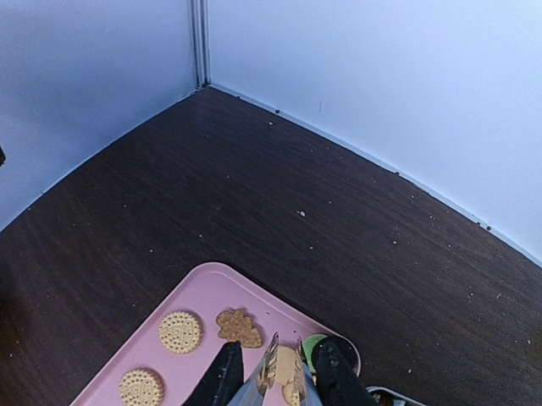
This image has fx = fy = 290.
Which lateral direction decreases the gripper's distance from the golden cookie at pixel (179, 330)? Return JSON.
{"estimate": "left"}
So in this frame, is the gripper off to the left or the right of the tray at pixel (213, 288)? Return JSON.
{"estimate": "right"}
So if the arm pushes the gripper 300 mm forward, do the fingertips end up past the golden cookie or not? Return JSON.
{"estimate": true}
